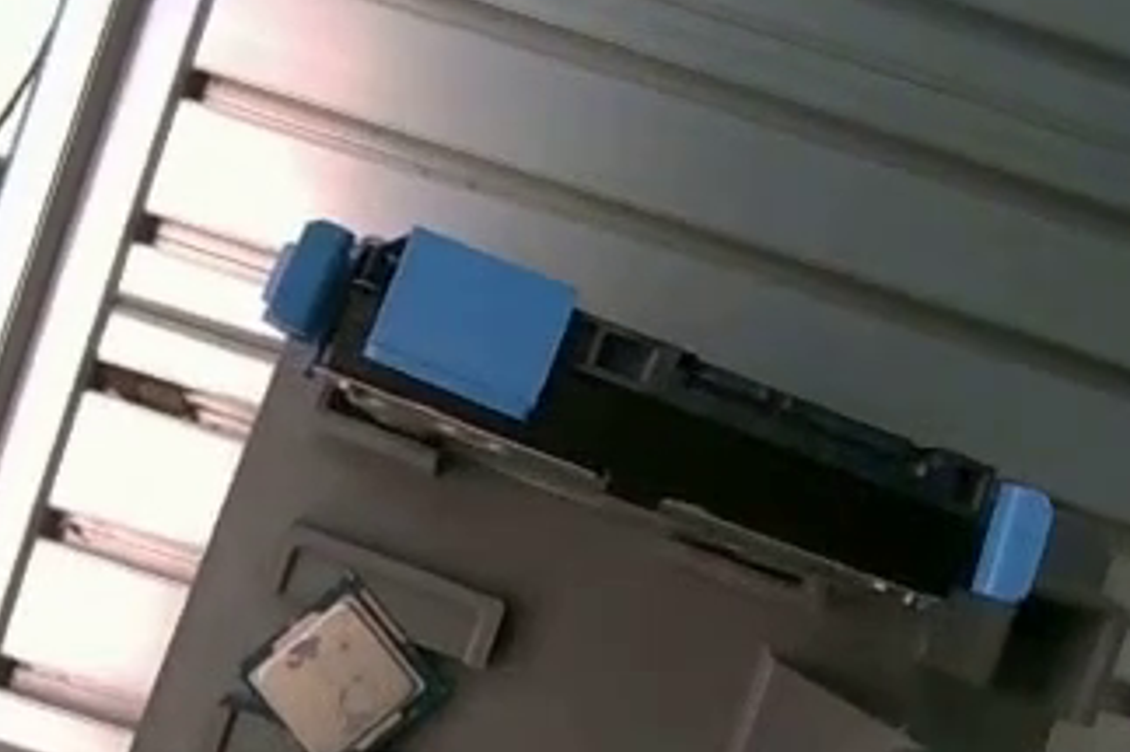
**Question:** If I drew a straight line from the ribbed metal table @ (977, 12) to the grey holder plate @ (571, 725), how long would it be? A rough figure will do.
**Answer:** roughly 216 mm

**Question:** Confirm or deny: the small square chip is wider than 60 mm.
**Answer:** nope

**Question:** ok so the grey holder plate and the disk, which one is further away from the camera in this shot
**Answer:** the grey holder plate

